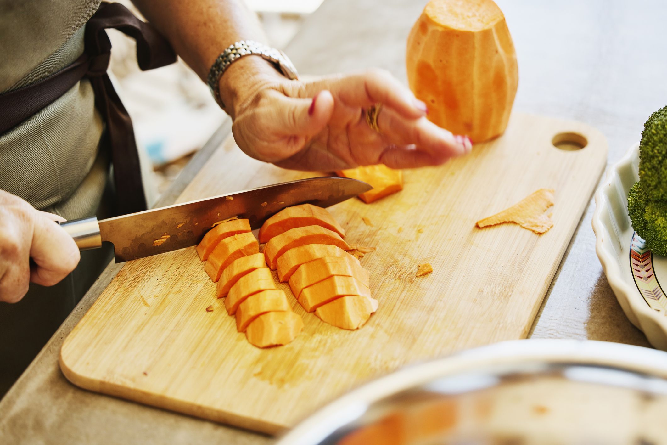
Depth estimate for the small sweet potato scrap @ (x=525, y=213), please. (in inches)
approximately 24.7 in
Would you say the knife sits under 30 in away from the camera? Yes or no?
yes
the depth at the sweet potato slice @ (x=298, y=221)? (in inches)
approximately 24.1 in
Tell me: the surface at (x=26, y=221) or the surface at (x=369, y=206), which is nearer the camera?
the surface at (x=26, y=221)
